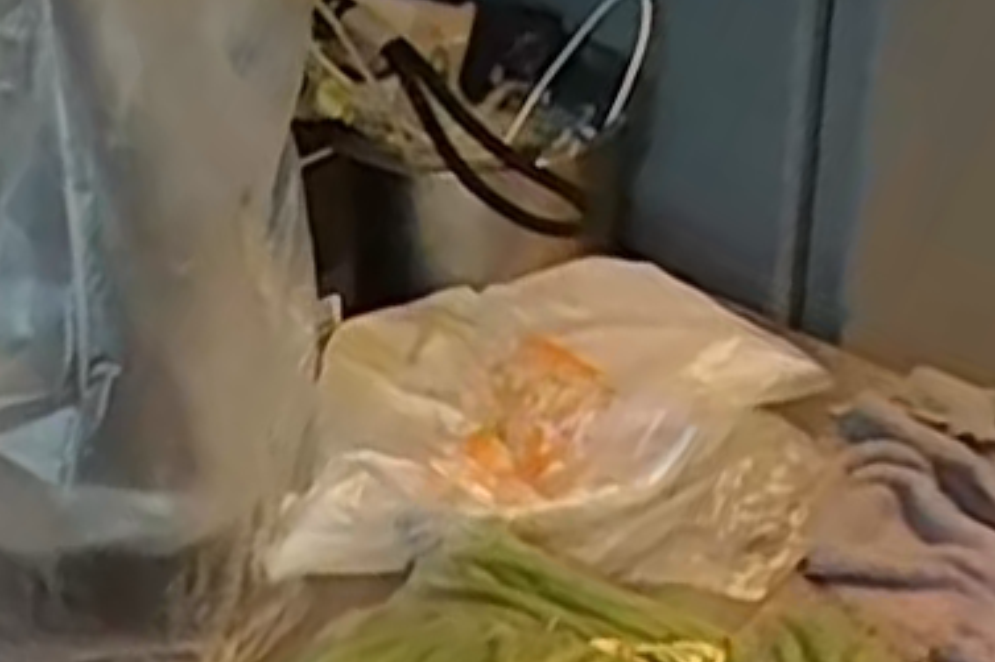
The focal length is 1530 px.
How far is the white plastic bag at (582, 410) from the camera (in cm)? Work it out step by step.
Opposite edges: (321, 438), (828, 459)
True size ~ 20.5 cm
Apparent size = sqrt((828 - 321)**2 + (459 - 438)**2) = 507 px
Depth = focal length * true size / apparent size = 1530 * 20.5 / 507 = 61.9 cm
